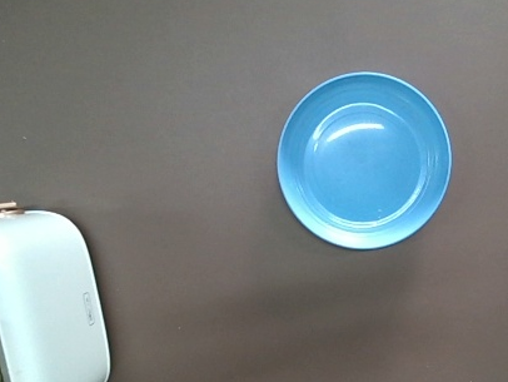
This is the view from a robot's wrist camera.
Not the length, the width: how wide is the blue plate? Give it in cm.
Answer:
About 19.8 cm.
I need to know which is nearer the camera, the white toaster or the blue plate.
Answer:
The white toaster.
